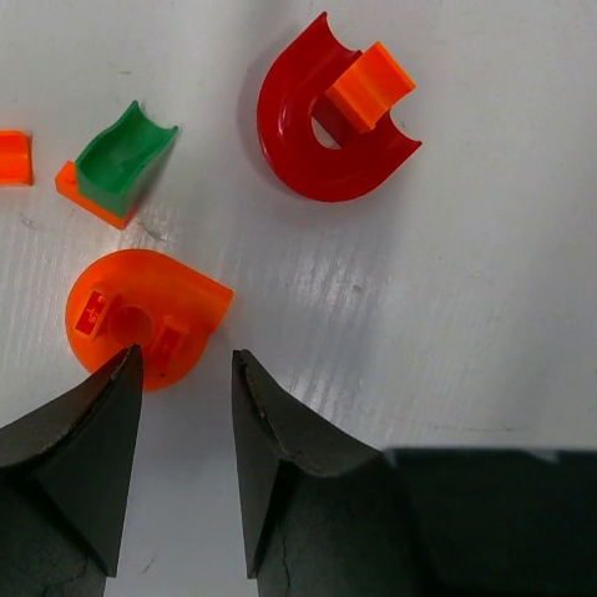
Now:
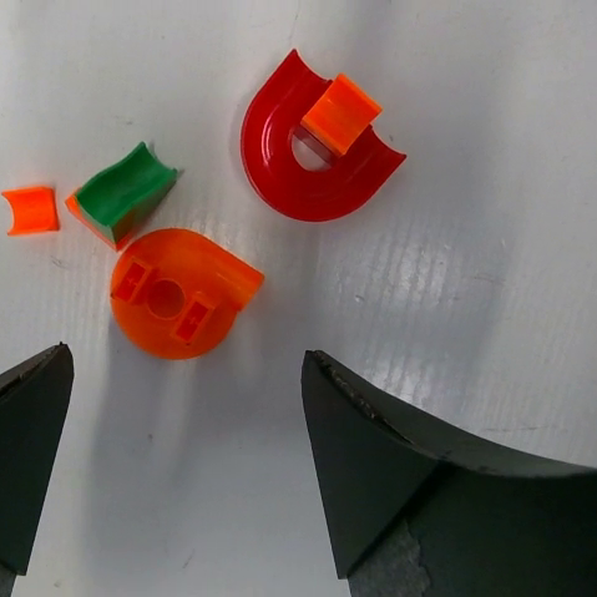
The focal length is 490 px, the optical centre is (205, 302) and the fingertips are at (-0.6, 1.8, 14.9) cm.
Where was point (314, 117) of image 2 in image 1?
[346, 87]
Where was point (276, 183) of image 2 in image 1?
[289, 157]
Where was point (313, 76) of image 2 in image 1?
[338, 46]
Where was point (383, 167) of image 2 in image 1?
[398, 152]
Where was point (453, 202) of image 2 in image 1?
[456, 197]
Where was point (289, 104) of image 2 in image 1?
[313, 72]
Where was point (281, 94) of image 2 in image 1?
[305, 60]
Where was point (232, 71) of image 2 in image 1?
[247, 30]
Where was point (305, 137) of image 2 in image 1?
[322, 111]
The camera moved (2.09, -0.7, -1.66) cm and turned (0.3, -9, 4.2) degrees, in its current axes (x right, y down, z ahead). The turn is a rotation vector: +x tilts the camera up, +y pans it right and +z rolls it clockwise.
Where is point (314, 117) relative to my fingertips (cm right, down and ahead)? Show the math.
Same point in image 1: (346, 87)
Lens distortion: small
Corrected for the turn = (346, 87) rotated by (-0.3, 9, -4.2) degrees = (416, 65)
Shift in x = 416 − 314 = 102 px
Pixels from centre = 416 − 205 = 211 px
Depth = (focal length × move right − pixels from centre × move ahead) ÷ shift = (490 × 2.09 − 211 × (-1.66)) ÷ 102 = (1024.1 − (-350.26)) ÷ 102 = 1374.36 ÷ 102 = 13.5 cm
Right of the camera = (x − centre x) × depth ÷ focal length = (314 − 205) × 13.5 ÷ 490 = 3.0 cm
Down from the camera = (y − centre y) × depth ÷ focal length = (117 − 302) × 13.5 ÷ 490 = -5.1 cm
From the fingertips = (right, down, depth) − fingertips = (3.0, -5.1, 13.5) − (-0.6, 1.8, 14.9) = (3.6, -6.9, -1.4) cm
If I closed now, would that point be between the fingertips? no
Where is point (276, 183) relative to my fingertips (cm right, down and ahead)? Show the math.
Same point in image 1: (289, 157)
Lens distortion: small
Corrected for the turn = (289, 157) rotated by (-0.3, 9, -4.2) degrees = (359, 145)
Shift in x = 359 − 276 = 83 px
Pixels from centre = 359 − 205 = 154 px
Depth = (focal length × move right − pixels from centre × move ahead) ÷ shift = (490 × 2.09 − 154 × (-1.66)) ÷ 83 = (1024.1 − (-255.64)) ÷ 83 = 1279.74 ÷ 83 = 15.4 cm
Right of the camera = (x − centre x) × depth ÷ focal length = (276 − 205) × 15.4 ÷ 490 = 2.2 cm
Down from the camera = (y − centre y) × depth ÷ focal length = (183 − 302) × 15.4 ÷ 490 = -3.7 cm
From the fingertips = (right, down, depth) − fingertips = (2.2, -3.7, 15.4) − (-0.6, 1.8, 14.9) = (2.8, -5.5, 0.5) cm
If I closed now, would that point be between the fingertips? no
